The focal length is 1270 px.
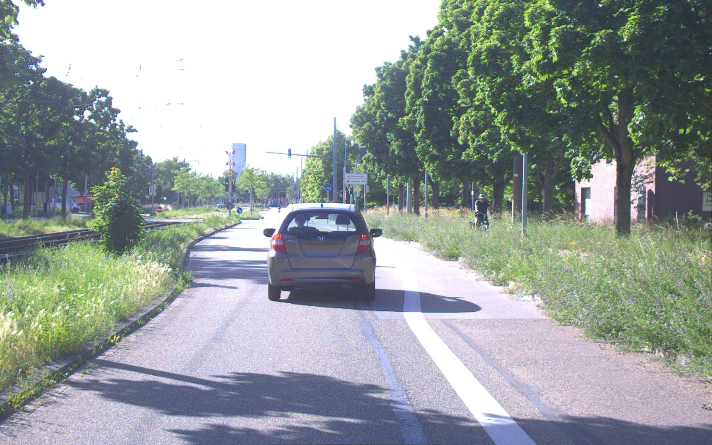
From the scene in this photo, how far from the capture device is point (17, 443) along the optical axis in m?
7.75

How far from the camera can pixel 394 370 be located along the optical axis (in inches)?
449

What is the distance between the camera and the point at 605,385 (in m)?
10.6

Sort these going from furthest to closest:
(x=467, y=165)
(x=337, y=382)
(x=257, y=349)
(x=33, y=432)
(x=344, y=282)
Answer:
(x=467, y=165) > (x=344, y=282) > (x=257, y=349) > (x=337, y=382) > (x=33, y=432)

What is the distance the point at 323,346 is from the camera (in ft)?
44.1

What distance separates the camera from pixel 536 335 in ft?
47.6

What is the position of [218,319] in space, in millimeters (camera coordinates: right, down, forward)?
(-1723, 1288, 16239)

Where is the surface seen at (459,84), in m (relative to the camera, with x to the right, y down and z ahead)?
(4.89, -6.13, 58.86)

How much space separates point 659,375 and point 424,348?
2.81 meters

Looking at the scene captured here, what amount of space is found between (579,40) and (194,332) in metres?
12.6

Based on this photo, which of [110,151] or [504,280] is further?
[110,151]

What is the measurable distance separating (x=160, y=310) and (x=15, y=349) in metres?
6.58

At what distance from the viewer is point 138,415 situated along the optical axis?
8.90 metres

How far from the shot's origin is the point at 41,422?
855cm

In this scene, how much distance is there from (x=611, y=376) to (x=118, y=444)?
4928 millimetres

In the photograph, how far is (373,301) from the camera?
19337 mm

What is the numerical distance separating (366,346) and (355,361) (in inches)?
46.3

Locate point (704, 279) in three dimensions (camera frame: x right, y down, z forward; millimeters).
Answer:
(3480, 607, 12606)

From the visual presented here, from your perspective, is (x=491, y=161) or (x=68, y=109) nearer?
(x=491, y=161)

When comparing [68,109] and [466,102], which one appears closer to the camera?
[466,102]

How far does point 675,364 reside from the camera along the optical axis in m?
11.1

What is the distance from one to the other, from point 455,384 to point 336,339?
11.3 ft

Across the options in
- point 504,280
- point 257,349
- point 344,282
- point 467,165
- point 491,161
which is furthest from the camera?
point 467,165
